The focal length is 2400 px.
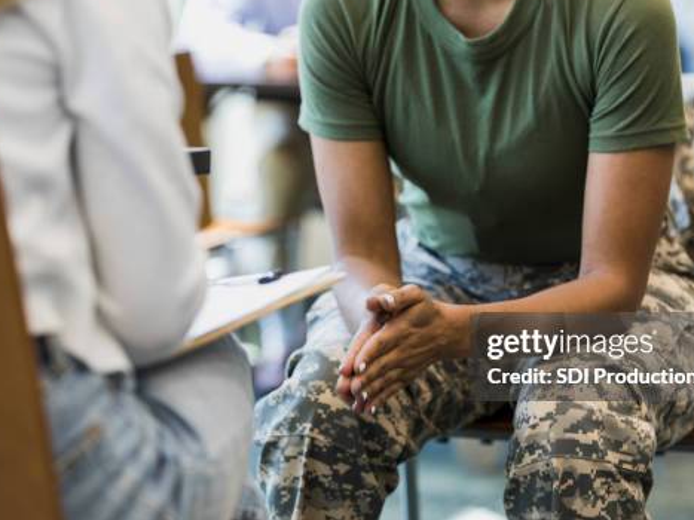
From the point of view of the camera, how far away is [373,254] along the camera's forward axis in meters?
2.99

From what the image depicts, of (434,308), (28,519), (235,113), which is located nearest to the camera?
(28,519)

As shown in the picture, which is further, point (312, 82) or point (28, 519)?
point (312, 82)

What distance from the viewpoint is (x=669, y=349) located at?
2.86 m

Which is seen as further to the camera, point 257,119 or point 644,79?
point 257,119

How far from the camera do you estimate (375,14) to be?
2.97 metres

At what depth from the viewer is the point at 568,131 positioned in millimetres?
2882

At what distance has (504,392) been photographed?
2.94 metres

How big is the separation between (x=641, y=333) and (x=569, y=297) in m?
0.14

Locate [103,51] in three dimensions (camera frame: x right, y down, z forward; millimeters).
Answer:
(-162, -139, 1604)

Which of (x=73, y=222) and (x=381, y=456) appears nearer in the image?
(x=73, y=222)

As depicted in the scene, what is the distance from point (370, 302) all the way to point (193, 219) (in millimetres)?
832

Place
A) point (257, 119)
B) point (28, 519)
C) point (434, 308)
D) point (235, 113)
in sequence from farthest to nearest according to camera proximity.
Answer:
point (235, 113)
point (257, 119)
point (434, 308)
point (28, 519)

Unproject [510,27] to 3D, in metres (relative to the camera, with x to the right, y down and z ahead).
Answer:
(0.19, -0.28, 2.86)

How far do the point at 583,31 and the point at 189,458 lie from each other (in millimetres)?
1190

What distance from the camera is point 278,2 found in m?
5.16

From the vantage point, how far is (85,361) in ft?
5.50

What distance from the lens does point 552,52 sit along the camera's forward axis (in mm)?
2843

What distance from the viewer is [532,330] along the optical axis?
9.16 feet

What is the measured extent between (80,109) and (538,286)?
1524 mm

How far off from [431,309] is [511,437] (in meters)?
0.19

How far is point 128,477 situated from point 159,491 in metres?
0.03

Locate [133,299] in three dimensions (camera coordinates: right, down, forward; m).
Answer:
(-0.15, 0.03, 1.70)
